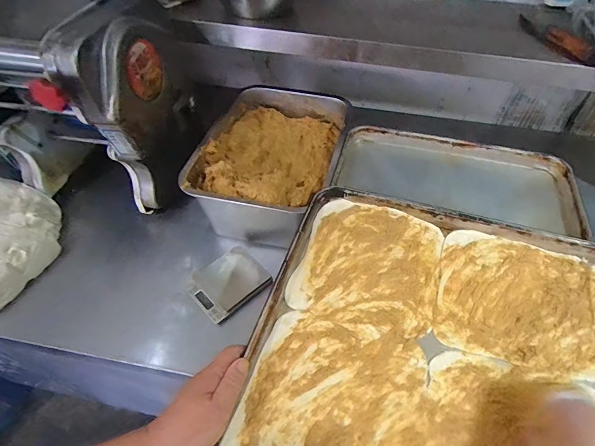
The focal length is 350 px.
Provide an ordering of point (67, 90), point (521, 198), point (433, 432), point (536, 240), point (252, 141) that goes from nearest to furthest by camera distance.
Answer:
1. point (433, 432)
2. point (536, 240)
3. point (67, 90)
4. point (521, 198)
5. point (252, 141)

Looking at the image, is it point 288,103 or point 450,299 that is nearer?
point 450,299

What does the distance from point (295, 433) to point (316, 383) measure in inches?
2.01

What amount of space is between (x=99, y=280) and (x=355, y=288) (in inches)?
21.43

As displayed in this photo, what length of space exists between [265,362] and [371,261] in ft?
0.611

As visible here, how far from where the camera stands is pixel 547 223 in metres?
0.564

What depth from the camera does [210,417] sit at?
33.1 cm

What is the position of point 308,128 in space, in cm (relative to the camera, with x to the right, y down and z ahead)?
(2.7, -21.4, 79.8)

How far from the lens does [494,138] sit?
3.381ft

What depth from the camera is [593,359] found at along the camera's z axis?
377 mm

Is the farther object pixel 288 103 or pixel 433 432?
pixel 288 103

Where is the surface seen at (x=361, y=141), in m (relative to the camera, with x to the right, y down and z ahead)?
(0.129, -0.161, 0.686)

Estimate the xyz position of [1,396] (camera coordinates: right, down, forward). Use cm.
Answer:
(-84.5, 50.0, 110.2)

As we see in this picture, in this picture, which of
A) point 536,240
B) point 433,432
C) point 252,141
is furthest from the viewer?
point 252,141

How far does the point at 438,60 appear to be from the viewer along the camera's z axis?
66.3 centimetres

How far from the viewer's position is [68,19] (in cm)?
52.1

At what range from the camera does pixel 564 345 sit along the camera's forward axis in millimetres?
387

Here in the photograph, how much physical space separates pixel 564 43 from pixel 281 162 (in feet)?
1.843

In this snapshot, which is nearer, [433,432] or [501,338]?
[433,432]

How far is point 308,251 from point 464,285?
212 mm

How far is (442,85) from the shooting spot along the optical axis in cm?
95.3

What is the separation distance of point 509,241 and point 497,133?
0.686m

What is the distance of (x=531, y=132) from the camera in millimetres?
981
